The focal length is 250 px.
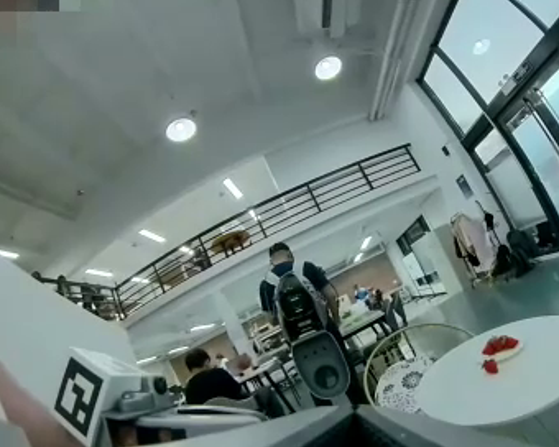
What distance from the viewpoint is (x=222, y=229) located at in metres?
5.816

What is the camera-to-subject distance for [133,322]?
5210mm

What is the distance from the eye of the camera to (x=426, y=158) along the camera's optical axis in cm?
495.2

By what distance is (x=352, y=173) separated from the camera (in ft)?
17.908

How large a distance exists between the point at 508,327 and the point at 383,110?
20.670 ft

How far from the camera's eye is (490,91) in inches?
118.39

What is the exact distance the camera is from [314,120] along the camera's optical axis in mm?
5830

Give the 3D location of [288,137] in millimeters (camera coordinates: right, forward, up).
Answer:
(153, 5896, 1975)

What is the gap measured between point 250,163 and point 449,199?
178.28 inches

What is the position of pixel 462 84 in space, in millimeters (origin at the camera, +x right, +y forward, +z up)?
(2920, 3502, 2671)

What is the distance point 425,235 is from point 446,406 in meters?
5.334

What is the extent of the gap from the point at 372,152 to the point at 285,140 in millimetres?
1997

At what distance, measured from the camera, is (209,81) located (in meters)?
4.746

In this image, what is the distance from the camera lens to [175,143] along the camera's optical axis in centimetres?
539.3

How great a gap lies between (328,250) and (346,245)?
0.444 m

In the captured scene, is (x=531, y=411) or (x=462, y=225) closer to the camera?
(x=531, y=411)

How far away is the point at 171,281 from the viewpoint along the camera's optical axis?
18.020 ft

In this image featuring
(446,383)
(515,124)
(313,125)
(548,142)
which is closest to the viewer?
(446,383)

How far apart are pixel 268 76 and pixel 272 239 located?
3235 millimetres

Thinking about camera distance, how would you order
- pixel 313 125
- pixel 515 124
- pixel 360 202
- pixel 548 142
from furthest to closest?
pixel 313 125 → pixel 360 202 → pixel 515 124 → pixel 548 142

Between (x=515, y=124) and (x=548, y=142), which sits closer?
(x=548, y=142)

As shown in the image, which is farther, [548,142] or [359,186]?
[359,186]

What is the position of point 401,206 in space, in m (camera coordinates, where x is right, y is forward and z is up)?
(2.621, 5.080, 0.477)
